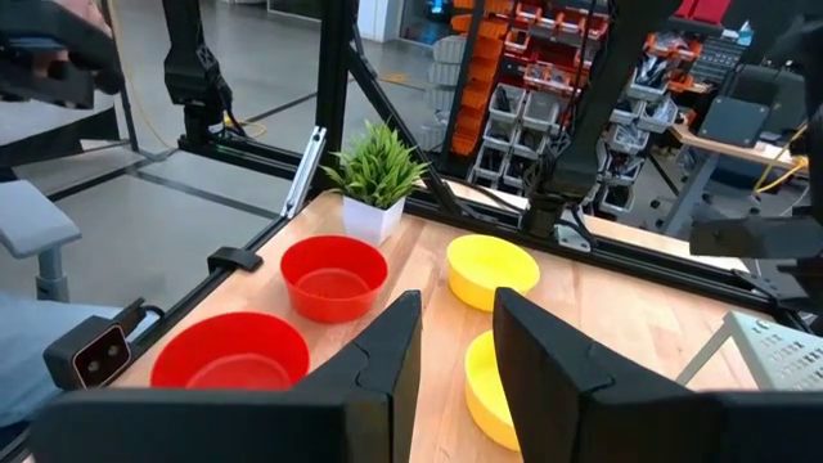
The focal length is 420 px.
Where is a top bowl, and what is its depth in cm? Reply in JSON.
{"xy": [490, 264], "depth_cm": 56.0}
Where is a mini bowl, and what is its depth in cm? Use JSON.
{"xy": [241, 351], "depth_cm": 38.7}
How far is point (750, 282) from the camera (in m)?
0.639
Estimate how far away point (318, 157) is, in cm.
63.9
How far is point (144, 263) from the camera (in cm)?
158.7
